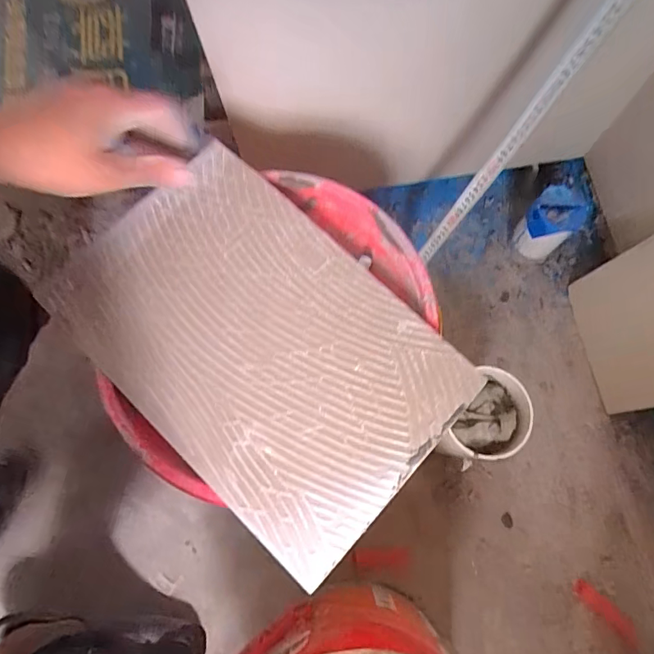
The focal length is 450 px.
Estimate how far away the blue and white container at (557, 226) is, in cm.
73.6
